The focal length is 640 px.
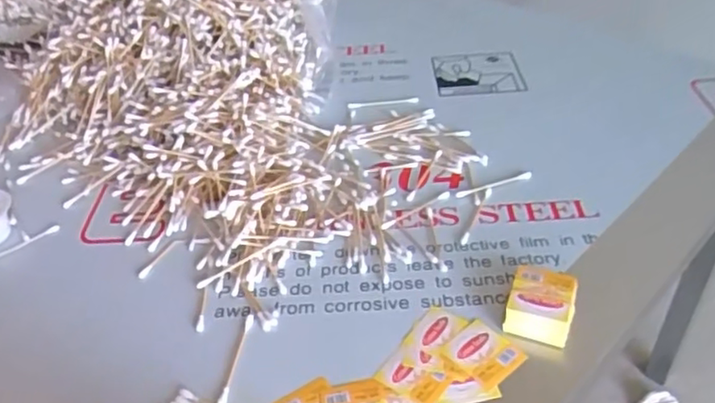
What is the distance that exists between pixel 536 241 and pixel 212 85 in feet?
1.04

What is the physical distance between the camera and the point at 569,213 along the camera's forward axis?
0.52 metres

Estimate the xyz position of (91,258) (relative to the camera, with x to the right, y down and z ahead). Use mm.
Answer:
(-216, 46, 521)

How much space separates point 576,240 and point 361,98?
11.34 inches

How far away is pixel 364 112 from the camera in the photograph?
2.176ft

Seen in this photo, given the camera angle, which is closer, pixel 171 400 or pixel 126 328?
pixel 171 400

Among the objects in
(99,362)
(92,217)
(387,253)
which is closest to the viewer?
(99,362)

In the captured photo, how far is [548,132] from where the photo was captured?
70.8 cm

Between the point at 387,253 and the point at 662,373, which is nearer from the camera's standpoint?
the point at 387,253

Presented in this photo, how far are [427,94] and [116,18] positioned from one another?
31.7 centimetres

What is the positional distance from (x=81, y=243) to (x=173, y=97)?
0.488ft

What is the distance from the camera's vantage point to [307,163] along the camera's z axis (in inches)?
22.34

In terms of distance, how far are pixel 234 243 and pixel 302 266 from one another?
5.5cm

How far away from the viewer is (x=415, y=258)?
1.621 feet

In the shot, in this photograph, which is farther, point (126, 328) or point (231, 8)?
point (231, 8)

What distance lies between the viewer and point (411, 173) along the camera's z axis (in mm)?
578

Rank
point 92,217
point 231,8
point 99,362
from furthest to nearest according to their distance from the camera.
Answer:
point 231,8
point 92,217
point 99,362

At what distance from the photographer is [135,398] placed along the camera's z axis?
1.347 ft

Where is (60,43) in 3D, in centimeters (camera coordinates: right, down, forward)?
(-29.2, -15.6, 63.2)

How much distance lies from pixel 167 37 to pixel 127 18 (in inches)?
1.63

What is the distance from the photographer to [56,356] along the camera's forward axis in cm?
45.5

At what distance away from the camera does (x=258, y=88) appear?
0.61 meters

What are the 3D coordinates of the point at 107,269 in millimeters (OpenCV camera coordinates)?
(-197, 54, 507)
